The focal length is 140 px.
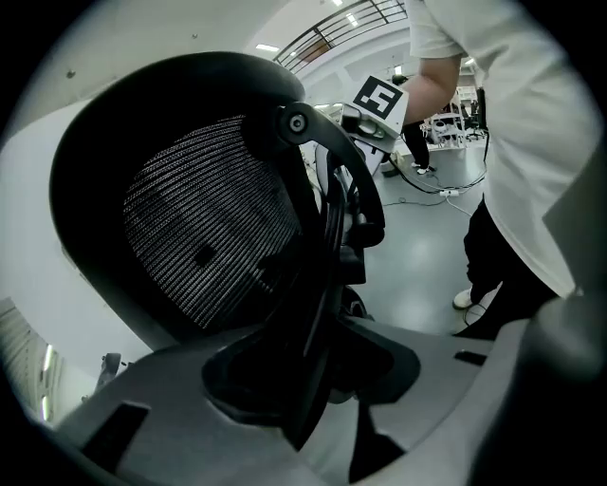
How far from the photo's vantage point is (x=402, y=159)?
80.26 inches

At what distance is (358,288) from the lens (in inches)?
46.11

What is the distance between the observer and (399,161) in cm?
205.7
